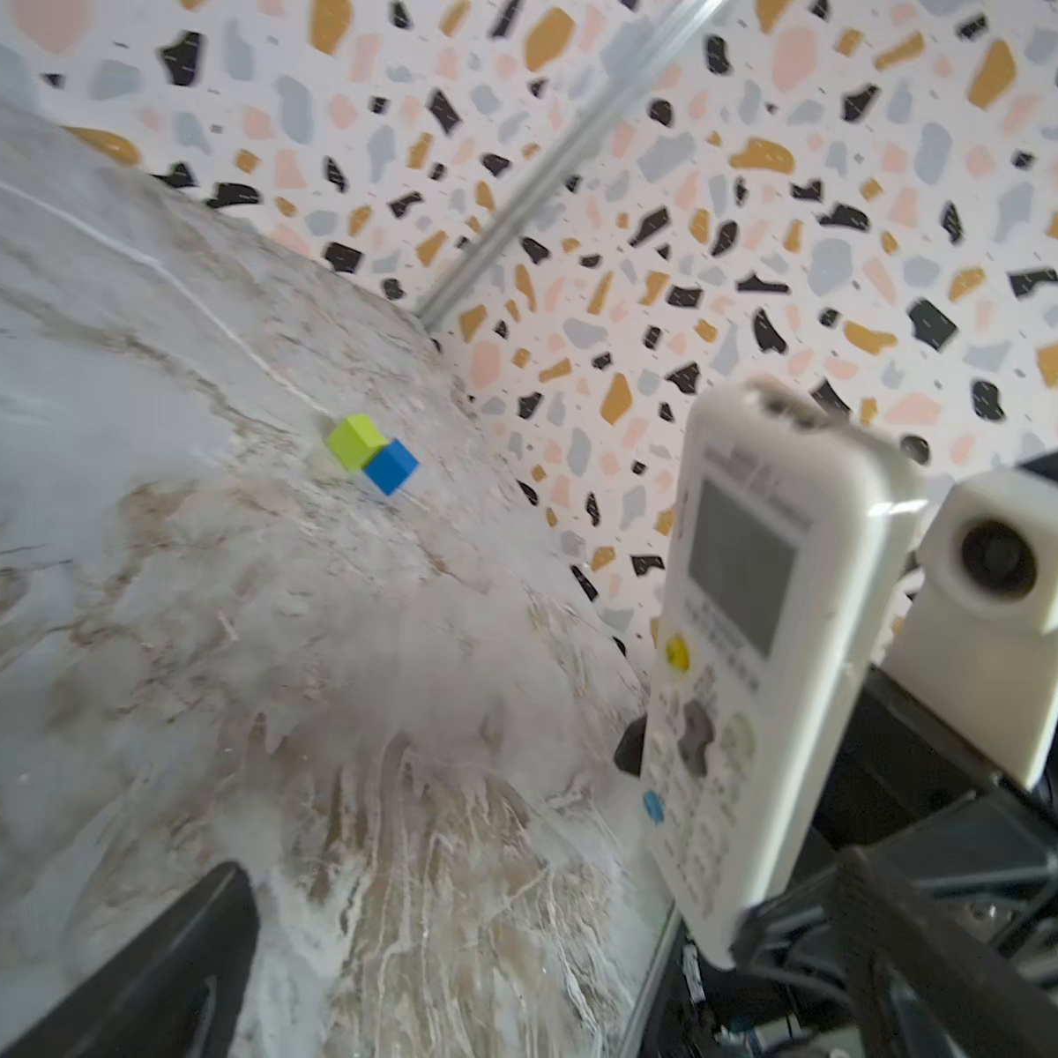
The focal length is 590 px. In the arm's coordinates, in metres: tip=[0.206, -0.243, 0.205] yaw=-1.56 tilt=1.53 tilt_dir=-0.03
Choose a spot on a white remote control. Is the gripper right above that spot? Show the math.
White remote control: pixel (796, 494)
Going straight down, the gripper lands: below the image
Error right in the image ~ -0.007 m
Error up in the image ~ 0.034 m
Image right, in the arm's axes = (cos(yaw), sin(yaw)) = (cos(-1.56), sin(-1.56)) = (0.011, -1.000)
Image up, in the arm's axes = (-sin(yaw), cos(yaw)) = (1.000, 0.011)
Move = error right * image right + error up * image up = -0.007 * (0.011, -1.000) + 0.034 * (1.000, 0.011) = (0.034, 0.007) m
Goal = tip + move = (0.206, -0.243) + (0.034, 0.007) = (0.240, -0.236) m
Distance to move = sqrt(0.034**2 + 0.007**2) = 0.035 m
Lined up (within 0.02 m)? 0.035 >= 0.02, so no
